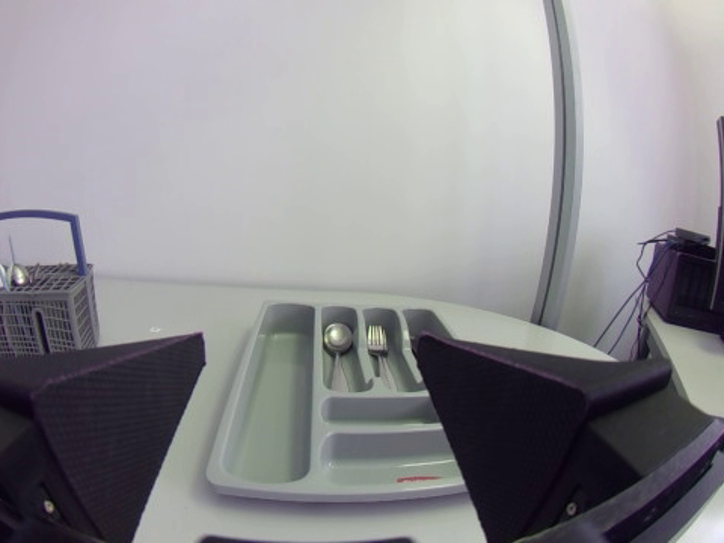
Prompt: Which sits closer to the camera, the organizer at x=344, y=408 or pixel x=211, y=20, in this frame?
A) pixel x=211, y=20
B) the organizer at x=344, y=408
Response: B

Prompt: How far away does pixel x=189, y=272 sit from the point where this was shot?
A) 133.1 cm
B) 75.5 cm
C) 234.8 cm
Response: B

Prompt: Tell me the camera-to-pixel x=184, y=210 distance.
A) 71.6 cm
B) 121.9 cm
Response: A

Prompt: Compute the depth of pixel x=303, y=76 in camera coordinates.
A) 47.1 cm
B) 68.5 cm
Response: B

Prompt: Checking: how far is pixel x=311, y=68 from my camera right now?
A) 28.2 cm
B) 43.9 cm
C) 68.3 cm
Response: C

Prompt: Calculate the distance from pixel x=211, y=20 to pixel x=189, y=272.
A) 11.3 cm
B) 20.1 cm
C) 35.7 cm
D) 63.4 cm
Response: D

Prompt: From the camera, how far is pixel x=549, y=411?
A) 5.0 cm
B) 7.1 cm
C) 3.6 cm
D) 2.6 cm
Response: A

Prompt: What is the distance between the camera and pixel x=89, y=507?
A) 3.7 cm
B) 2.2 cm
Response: A

